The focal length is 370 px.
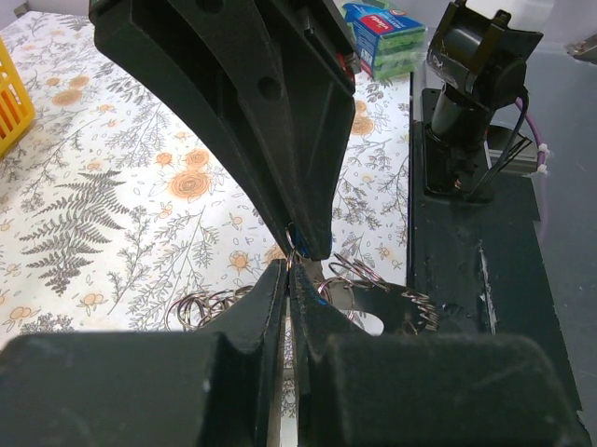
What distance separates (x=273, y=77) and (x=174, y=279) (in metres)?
0.245

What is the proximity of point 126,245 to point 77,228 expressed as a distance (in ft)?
0.193

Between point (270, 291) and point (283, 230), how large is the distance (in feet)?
0.205

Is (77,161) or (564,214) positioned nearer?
(564,214)

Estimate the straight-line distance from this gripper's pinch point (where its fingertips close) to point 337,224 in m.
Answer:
0.221

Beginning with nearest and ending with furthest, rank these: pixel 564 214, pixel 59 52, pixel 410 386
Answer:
pixel 410 386 → pixel 564 214 → pixel 59 52

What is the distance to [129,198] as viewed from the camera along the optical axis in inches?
15.29

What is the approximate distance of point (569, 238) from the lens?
1.156 feet

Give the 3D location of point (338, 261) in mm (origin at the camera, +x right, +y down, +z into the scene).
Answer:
(43, 32, 338)

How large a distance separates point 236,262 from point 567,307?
0.953 ft

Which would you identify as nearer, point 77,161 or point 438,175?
point 438,175

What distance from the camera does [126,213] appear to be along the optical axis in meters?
0.375

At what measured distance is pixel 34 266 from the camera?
0.337 meters

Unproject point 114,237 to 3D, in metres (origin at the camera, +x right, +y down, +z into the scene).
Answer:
(-0.174, 0.010, 0.357)

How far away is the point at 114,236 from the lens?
358 millimetres

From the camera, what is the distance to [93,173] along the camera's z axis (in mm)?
412

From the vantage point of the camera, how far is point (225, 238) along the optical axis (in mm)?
355

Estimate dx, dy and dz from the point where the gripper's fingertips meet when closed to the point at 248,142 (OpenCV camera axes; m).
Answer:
(-0.017, -0.054, 0.005)

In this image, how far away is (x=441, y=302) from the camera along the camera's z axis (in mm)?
314

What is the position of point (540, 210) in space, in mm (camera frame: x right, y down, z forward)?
(258, -17, 375)

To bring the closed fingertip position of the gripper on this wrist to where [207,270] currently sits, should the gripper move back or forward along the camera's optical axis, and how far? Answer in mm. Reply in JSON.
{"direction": "forward", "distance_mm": 184}

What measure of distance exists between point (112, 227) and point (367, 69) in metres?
0.403

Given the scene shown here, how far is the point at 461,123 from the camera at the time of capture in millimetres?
395

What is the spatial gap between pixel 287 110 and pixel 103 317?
26.1 cm

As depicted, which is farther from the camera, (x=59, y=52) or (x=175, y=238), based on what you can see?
(x=59, y=52)

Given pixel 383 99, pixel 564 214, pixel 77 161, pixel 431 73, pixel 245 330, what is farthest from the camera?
pixel 431 73

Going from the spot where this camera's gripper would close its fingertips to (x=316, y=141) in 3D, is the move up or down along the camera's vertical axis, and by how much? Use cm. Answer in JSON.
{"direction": "up", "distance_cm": 5.4}
